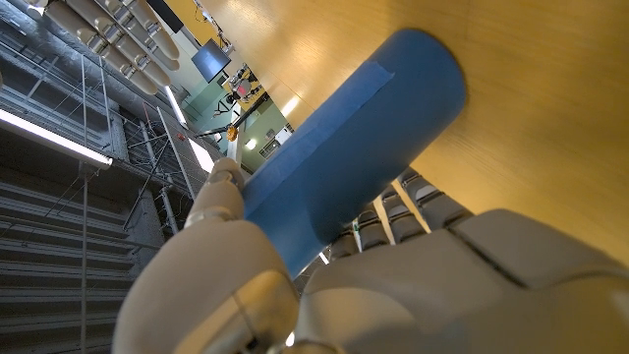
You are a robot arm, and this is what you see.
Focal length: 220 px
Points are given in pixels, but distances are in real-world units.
Measured point to point, the spot at 116,204 and the spot at 213,64 are 10 ft apart.
The z-distance from the camera to the spot at 56,324 is 8 ft.
Looking through the camera, the spot at 68,293 is about 9 ft away.
Seen from the camera, the spot at 116,204 lies at a depth of 13 ft.
A string stretched from the spot at 151,235 to the spot at 110,288 would measure 3 ft.
